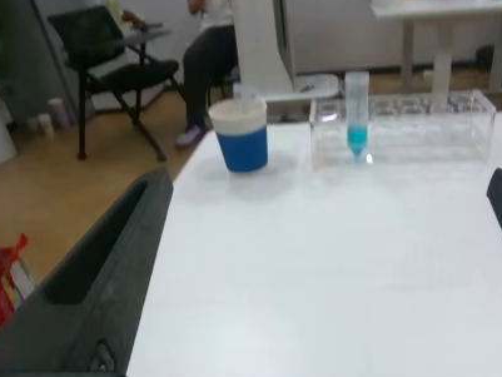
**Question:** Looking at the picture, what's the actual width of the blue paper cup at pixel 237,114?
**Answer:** Approximately 6.2 centimetres

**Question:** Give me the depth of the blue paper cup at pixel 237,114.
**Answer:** Approximately 55.0 centimetres

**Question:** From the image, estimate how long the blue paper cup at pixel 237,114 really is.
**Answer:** Approximately 9.7 centimetres

